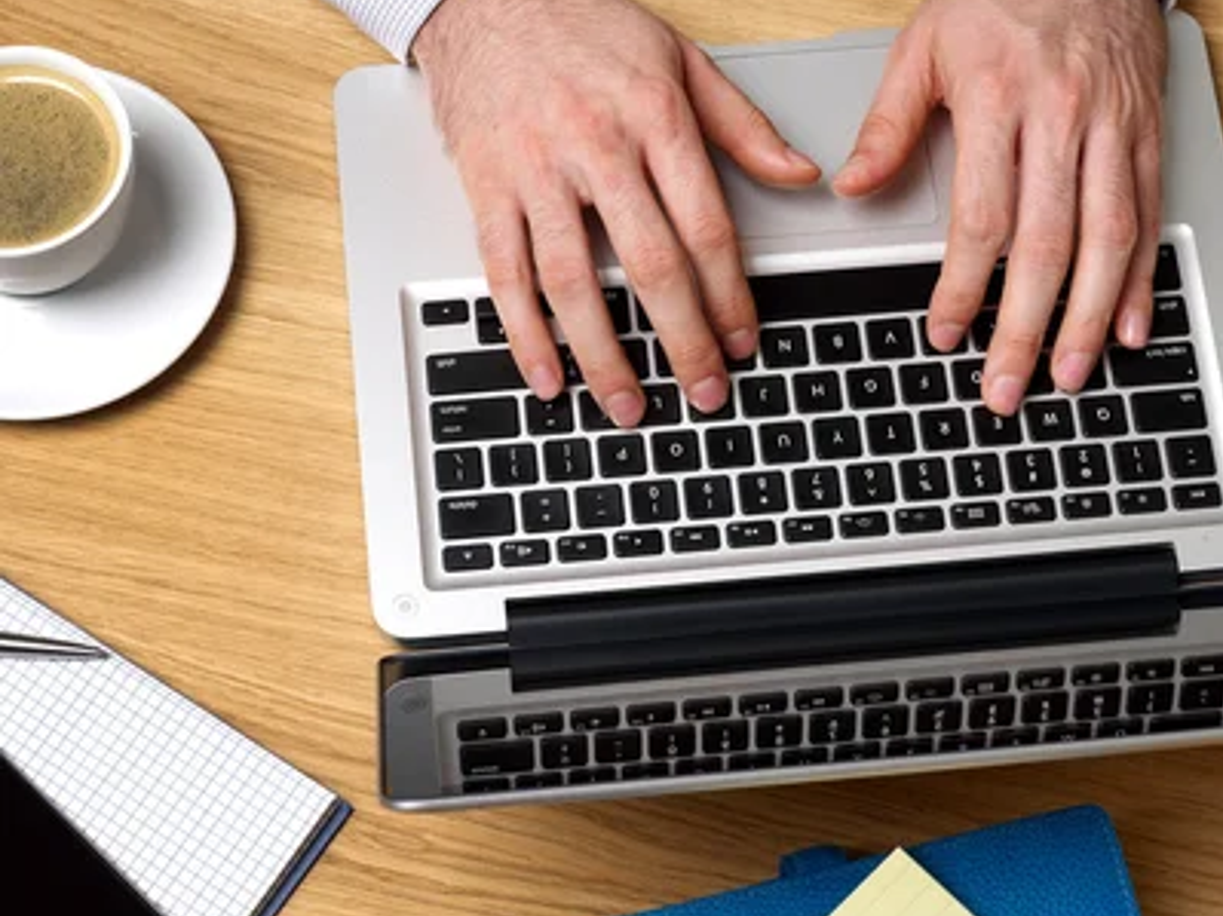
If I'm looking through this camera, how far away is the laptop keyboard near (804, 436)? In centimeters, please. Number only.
105
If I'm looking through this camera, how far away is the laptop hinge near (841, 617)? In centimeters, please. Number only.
102
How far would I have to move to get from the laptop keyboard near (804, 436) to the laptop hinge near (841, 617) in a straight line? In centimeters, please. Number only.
7
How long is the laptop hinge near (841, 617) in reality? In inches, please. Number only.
9
